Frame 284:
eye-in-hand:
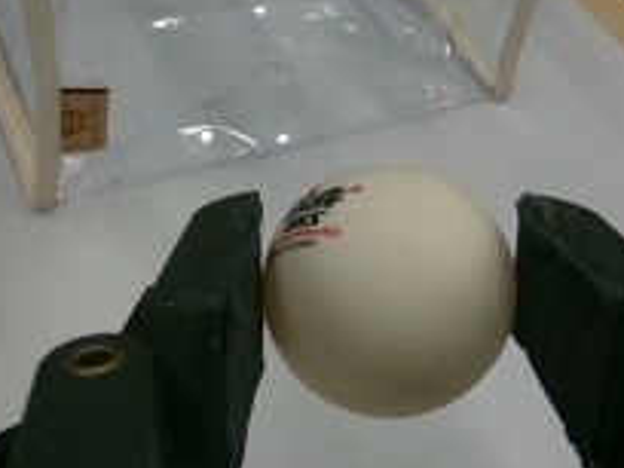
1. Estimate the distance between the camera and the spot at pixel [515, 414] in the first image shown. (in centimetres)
I'd estimate 26 cm.
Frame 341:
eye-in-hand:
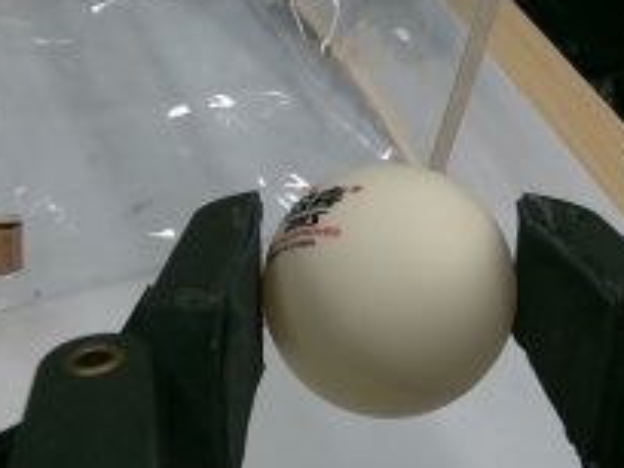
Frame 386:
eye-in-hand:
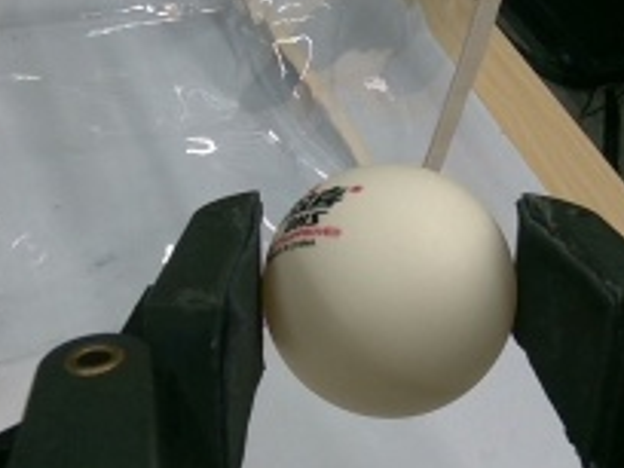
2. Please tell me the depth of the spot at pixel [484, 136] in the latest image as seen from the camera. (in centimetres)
It's roughly 44 cm from the lens.
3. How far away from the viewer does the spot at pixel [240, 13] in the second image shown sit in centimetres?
Somewhere near 43 cm.
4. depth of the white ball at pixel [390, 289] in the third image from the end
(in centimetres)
That's 8 cm.
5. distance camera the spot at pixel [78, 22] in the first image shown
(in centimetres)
The spot at pixel [78, 22] in the first image shown sits about 33 cm away.
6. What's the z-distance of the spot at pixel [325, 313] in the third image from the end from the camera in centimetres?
Somewhere near 8 cm.
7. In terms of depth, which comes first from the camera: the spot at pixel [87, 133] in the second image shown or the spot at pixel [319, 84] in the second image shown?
Looks like the spot at pixel [87, 133] in the second image shown.
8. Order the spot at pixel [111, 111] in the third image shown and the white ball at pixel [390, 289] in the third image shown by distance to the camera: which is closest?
The nearer one is the white ball at pixel [390, 289] in the third image shown.
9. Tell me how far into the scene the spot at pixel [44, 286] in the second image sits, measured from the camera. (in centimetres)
Roughly 29 cm.
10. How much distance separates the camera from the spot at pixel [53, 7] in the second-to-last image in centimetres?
Around 39 cm.
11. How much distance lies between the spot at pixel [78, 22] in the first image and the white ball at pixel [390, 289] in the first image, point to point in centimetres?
About 30 cm.
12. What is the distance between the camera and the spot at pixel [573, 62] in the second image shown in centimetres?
It's about 159 cm away.
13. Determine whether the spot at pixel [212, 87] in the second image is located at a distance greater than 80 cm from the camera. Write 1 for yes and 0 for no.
0
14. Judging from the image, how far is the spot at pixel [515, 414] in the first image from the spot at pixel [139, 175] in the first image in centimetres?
Somewhere around 18 cm.
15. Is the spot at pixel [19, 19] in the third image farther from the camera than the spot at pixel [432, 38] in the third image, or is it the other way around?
Farther: the spot at pixel [432, 38] in the third image
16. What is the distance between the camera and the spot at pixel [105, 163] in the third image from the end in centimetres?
It's 29 cm away.
